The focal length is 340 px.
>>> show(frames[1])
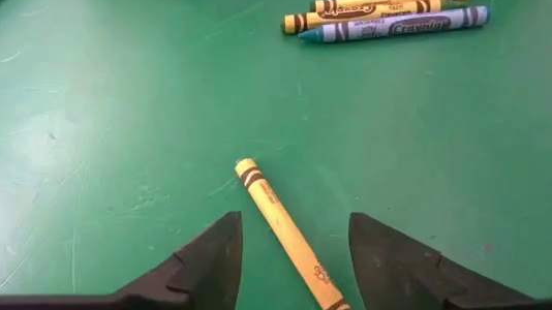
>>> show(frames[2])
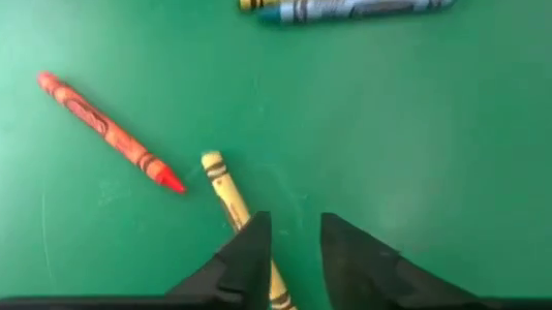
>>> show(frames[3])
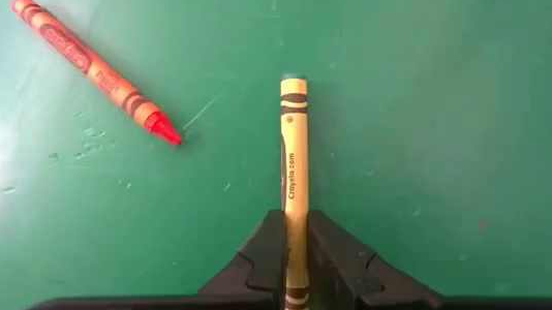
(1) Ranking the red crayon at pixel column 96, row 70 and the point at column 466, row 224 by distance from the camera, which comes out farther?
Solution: The red crayon at pixel column 96, row 70, I'd say.
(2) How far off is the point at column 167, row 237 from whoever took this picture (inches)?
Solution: Close to 4.4 inches.
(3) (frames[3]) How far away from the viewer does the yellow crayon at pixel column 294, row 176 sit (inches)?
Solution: Depth: 4.1 inches.
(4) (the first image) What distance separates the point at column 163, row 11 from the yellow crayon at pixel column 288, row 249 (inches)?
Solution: I get 6.1 inches.
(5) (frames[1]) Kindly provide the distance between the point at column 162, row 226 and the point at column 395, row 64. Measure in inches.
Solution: About 5.1 inches.
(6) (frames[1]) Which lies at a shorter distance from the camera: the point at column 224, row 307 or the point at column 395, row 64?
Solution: The point at column 224, row 307, it seems.
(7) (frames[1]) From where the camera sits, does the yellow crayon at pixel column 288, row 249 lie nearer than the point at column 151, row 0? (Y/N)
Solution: Y
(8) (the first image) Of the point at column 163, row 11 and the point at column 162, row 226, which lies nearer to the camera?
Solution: The closer one is the point at column 162, row 226.
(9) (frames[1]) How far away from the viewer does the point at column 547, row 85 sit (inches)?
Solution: About 5.9 inches from the camera.
